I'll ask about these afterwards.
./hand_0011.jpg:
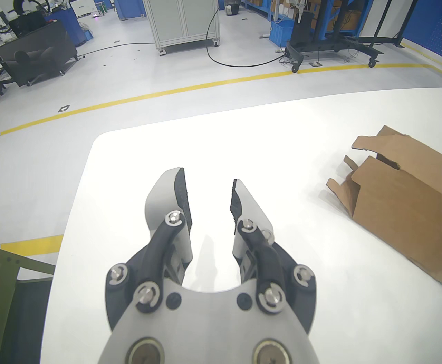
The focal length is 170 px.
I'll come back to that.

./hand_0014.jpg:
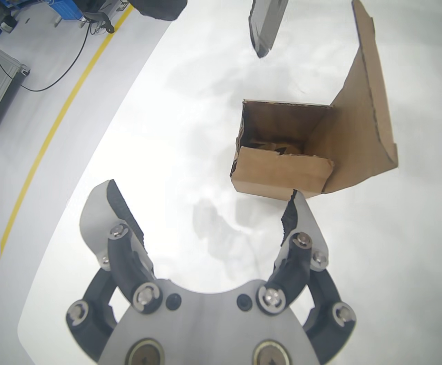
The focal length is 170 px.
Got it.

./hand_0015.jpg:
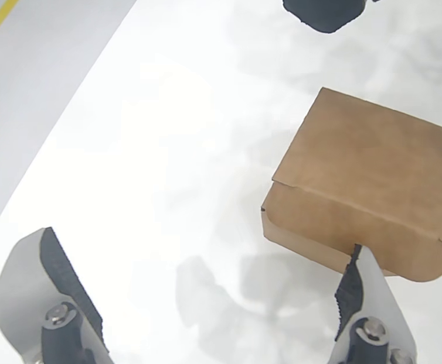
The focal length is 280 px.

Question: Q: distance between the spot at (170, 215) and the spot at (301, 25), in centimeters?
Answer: 22 cm

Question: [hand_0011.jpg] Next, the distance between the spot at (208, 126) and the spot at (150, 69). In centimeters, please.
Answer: 256 cm

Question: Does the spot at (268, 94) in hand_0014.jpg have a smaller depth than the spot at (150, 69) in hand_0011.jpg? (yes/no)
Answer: Yes

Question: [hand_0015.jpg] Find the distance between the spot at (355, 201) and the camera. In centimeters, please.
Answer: 12 cm

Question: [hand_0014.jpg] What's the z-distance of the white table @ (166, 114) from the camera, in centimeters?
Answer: 29 cm

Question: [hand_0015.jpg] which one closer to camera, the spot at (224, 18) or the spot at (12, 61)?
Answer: The spot at (224, 18)

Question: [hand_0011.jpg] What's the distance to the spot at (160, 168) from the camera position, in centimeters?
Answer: 29 cm

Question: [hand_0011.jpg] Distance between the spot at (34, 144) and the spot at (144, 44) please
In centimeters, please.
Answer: 278 cm

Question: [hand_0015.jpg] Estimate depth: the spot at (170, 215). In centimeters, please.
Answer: 25 cm

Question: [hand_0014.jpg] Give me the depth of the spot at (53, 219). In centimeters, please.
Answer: 122 cm

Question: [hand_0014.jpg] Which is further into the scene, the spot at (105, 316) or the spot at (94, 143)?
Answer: The spot at (94, 143)

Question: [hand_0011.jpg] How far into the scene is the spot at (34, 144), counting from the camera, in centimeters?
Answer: 154 cm

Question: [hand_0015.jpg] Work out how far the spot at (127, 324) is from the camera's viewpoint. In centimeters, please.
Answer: 22 cm

